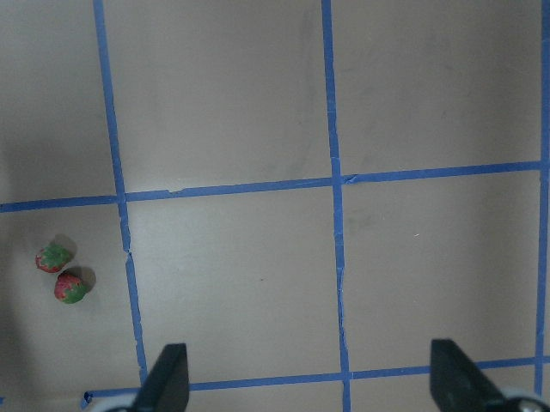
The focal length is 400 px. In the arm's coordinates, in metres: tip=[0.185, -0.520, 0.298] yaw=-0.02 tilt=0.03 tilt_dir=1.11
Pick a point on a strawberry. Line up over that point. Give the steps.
Strawberry: at (52, 257)
Where the gripper would land: (286, 236)
Gap right in the picture ≈ -0.257 m
Gap up in the picture ≈ -0.013 m
Picture right, in the arm's axes = (cos(yaw), sin(yaw)) = (cos(-0.02), sin(-0.02)) = (1.000, -0.020)
Picture up, in the arm's axes = (-sin(yaw), cos(yaw)) = (0.020, 1.000)
Move = gap right * picture right + gap up * picture up = -0.257 * (1.000, -0.020) + (-0.013) * (0.020, 1.000) = (-0.257, -0.008) m
Goal = tip + move = (0.185, -0.520) + (-0.257, -0.008) = (-0.072, -0.528) m
Distance to move = sqrt((-0.257)^2 + (-0.008)^2) = 0.257 m
Lined up already (within 0.02 m)? 0.257 >= 0.02, so no
